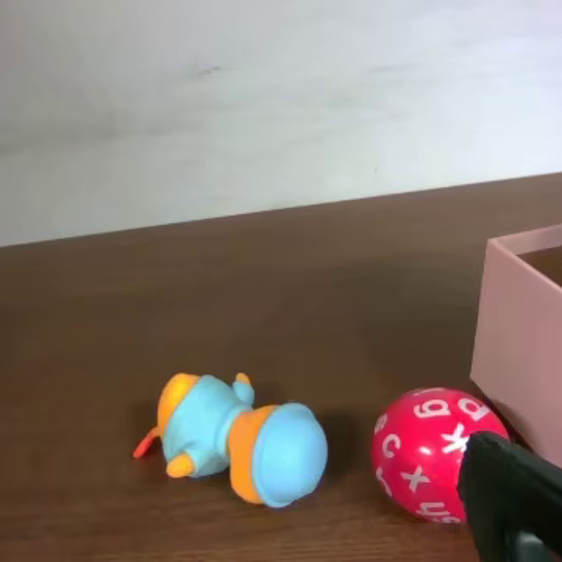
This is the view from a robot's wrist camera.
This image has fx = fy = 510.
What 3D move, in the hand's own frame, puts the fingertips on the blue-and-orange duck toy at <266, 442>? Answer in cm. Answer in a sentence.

Using the gripper's own axes, the move from the fingertips to the blue-and-orange duck toy at <266, 442> is 2.0 centimetres to the right, 11.1 centimetres down and 12.1 centimetres forward.

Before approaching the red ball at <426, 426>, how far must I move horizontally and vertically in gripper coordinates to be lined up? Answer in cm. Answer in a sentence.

To center the red ball at <426, 426> on the tool axis, the gripper moves 9.5 centimetres to the right and 9.3 centimetres down.

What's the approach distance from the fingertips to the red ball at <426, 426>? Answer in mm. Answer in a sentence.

The along-axis distance from the fingertips to the red ball at <426, 426> works out to 113 millimetres.

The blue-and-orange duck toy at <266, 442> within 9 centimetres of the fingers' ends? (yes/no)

no

